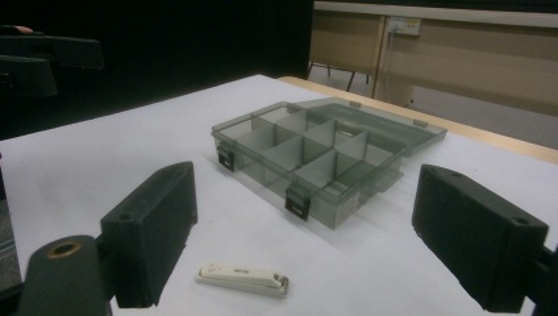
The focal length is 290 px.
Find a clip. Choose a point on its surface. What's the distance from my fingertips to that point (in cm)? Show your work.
Where the fingertips would meet: pixel (300, 180), depth ≈ 11.2 cm
Clip: pixel (244, 277), depth ≈ 20.6 cm
Forward = object depth - fingertip depth = 20.6 - 11.2 = 9.4 cm
Right of the fingertips ≈ -3.3 cm
Down from the fingertips ≈ 7.7 cm
Straight-line distance = √(forward² + right² + down²) = √(9.4² + (-3.3)² + 7.7²) = 12.6 cm
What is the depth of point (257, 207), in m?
0.290
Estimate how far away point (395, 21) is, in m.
1.546
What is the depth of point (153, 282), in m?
0.067
